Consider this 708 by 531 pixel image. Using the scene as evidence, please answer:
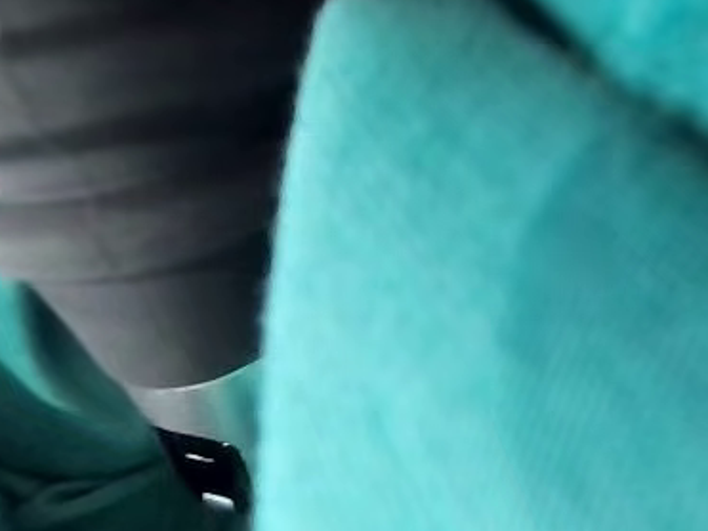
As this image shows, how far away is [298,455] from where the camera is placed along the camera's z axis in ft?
0.169

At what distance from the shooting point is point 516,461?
38 mm

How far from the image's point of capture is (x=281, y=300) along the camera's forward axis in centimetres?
5.1

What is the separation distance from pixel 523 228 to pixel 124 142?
33 millimetres

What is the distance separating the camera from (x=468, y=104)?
3.9 centimetres

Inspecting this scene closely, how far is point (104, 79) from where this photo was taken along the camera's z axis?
4.5cm

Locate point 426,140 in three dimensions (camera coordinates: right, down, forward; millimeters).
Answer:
(5, -9, 40)

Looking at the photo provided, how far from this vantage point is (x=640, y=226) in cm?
3.4

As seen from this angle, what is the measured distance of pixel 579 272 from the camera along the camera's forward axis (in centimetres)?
3.6

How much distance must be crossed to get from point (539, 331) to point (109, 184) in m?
0.038

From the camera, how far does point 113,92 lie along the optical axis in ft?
0.149

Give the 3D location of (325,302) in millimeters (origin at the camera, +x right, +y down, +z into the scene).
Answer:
(-2, 3, 47)

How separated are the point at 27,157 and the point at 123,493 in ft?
0.207

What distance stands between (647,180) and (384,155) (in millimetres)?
17

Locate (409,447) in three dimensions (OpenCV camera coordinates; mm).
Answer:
(4, 14, 44)

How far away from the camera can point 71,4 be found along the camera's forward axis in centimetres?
4.1

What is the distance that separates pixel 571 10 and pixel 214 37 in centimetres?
2.7
